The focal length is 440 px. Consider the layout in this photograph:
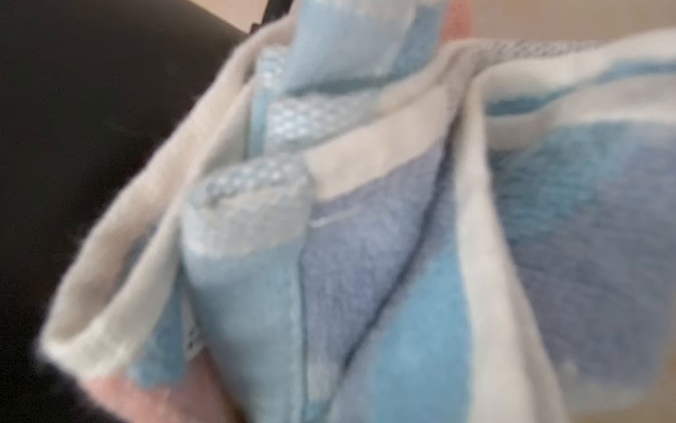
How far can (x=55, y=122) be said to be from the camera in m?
0.077

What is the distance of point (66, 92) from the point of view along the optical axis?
0.259 ft

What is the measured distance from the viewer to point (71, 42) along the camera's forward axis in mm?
80

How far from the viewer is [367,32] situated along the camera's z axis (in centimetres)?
5.7

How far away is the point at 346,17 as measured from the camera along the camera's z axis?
56 millimetres

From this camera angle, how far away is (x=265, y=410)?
7.0 centimetres

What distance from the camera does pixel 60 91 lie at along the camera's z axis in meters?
0.078

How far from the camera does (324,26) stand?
5.6 cm
